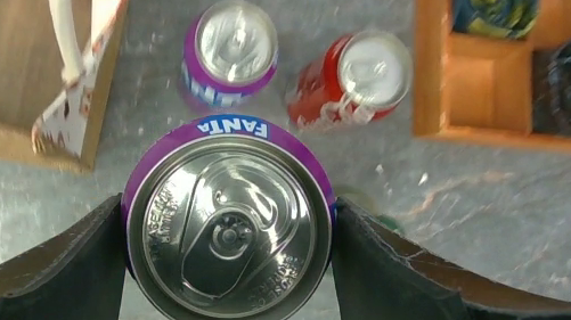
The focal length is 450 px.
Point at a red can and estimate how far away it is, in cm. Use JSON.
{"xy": [361, 78], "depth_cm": 30.2}
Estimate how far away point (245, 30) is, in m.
0.29
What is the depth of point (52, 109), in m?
0.23
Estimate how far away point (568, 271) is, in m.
0.46
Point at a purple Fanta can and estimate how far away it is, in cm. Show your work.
Position in the image: (229, 199)
Endpoints: (127, 238), (334, 210)
Size in the image = sqrt((334 - 127)^2 + (238 - 210)^2) = 209 px
True size ≈ 5.6 cm
Distance from the camera = focal length * true size / size in the image = 450 * 5.6 / 209 = 12.1 cm
